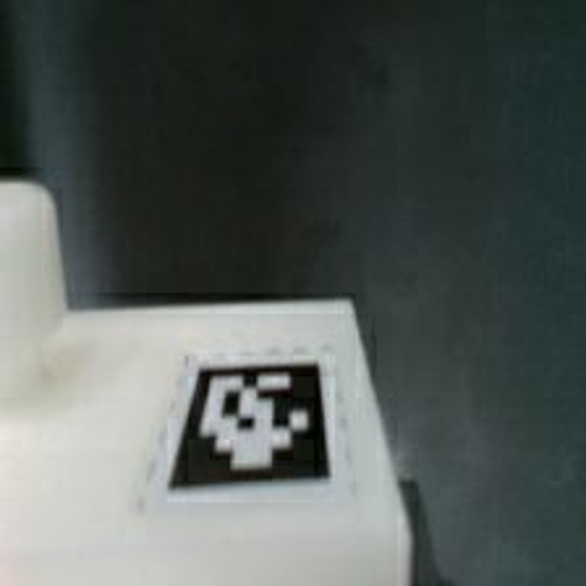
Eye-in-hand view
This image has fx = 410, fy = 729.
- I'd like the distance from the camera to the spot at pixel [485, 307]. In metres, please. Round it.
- 0.14 metres
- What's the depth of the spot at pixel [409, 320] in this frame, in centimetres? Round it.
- 14 centimetres
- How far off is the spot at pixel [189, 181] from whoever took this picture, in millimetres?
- 133 millimetres
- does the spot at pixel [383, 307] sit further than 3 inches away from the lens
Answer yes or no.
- yes
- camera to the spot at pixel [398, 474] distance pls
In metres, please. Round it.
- 0.15 metres
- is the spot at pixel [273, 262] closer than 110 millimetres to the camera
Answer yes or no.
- no
